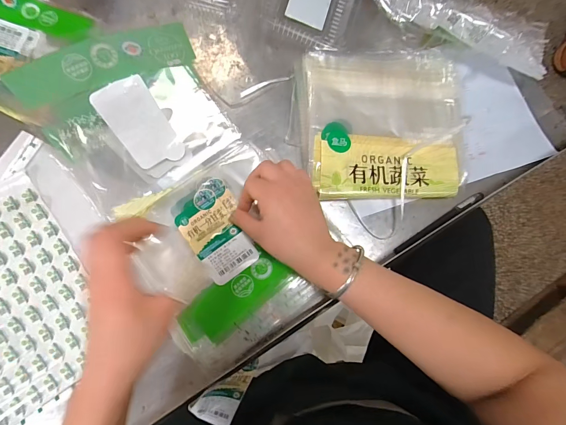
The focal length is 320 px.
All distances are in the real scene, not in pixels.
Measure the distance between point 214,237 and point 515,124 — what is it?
0.440 m

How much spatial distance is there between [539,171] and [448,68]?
1.094 metres

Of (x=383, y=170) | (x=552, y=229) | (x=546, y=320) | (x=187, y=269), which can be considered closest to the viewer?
(x=187, y=269)

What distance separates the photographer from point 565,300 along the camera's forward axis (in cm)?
106.1

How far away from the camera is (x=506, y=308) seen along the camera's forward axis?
122.7 cm

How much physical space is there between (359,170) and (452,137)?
134 millimetres

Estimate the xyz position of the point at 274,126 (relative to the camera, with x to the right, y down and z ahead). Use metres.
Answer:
(-0.011, -0.120, 0.446)

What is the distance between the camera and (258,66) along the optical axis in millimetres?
467

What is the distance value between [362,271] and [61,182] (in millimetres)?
386

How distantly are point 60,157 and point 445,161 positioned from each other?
503 millimetres

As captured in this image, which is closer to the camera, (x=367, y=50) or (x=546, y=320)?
(x=367, y=50)

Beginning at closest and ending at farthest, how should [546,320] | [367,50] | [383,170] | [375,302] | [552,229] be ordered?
[375,302] → [383,170] → [367,50] → [546,320] → [552,229]

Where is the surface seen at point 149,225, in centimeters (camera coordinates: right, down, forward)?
(-11.6, 1.1, 27.9)

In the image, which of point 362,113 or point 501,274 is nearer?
point 362,113

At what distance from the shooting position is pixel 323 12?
0.482m

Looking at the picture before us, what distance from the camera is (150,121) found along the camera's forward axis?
385mm

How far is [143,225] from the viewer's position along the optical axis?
0.275 m

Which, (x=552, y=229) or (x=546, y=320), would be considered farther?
(x=552, y=229)

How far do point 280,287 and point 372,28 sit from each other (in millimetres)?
412

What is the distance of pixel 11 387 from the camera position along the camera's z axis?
0.362 meters

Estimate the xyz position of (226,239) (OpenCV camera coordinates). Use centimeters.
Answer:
(-6.7, 3.2, 38.5)

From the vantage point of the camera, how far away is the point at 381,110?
0.439 m

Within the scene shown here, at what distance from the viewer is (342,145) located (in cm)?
42.0
